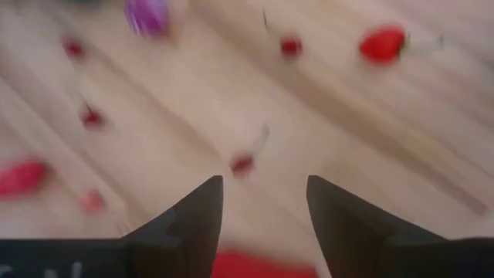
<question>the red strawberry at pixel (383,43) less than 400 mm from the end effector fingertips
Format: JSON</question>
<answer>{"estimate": true}</answer>
